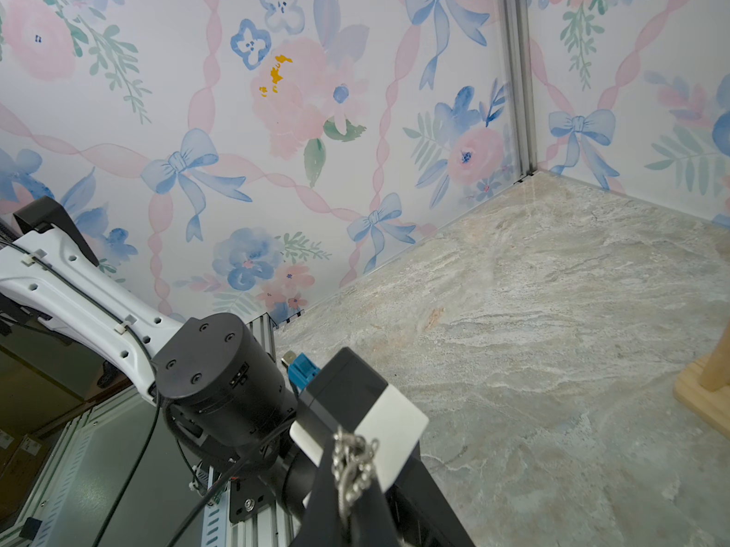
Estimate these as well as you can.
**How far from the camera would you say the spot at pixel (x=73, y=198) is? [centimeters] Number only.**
52.0

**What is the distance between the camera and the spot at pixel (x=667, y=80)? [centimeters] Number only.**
46.4

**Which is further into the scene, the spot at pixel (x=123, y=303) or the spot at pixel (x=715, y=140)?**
spot at pixel (x=715, y=140)

